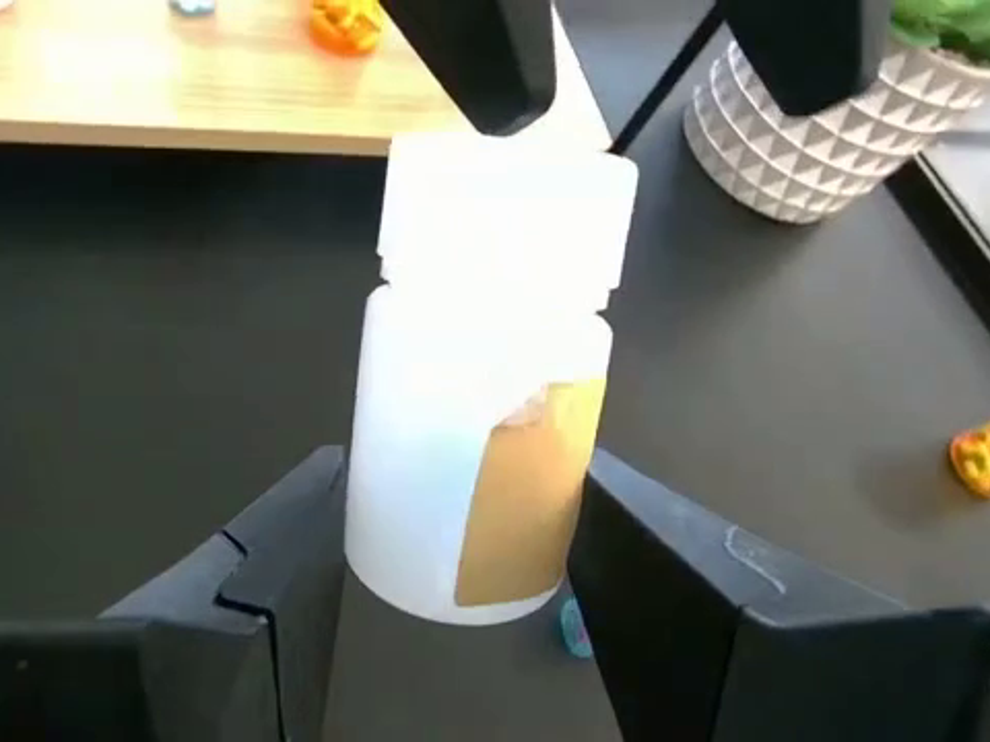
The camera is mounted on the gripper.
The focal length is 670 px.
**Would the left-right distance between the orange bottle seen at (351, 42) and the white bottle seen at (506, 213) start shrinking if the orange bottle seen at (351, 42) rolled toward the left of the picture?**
No.

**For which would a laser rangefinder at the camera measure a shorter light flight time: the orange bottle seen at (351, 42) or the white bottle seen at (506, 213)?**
The white bottle.

